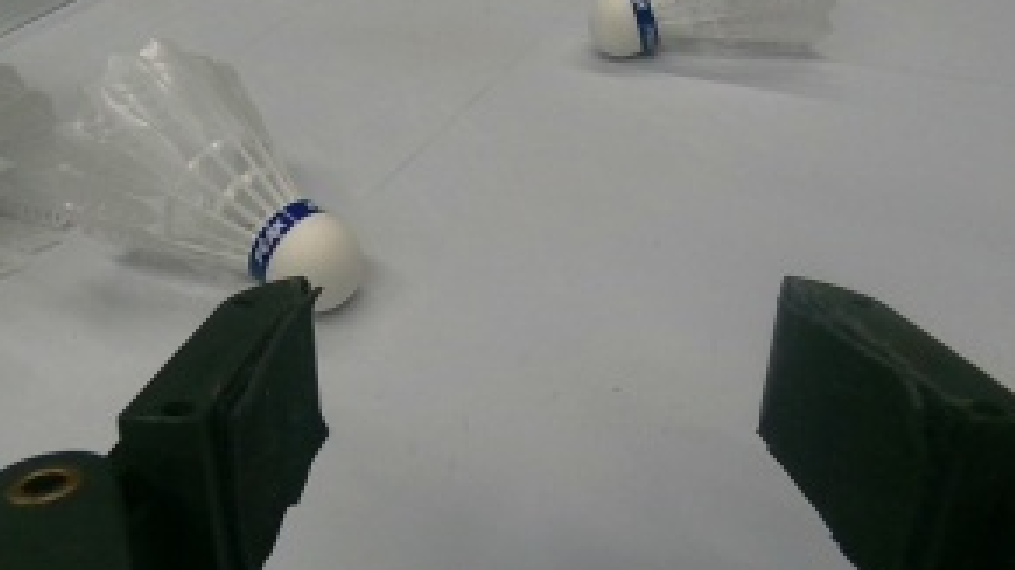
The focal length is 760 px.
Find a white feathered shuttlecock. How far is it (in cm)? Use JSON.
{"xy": [180, 190], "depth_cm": 19.2}
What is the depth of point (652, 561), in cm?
14.5
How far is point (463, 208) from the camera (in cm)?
23.0
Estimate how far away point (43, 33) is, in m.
0.36
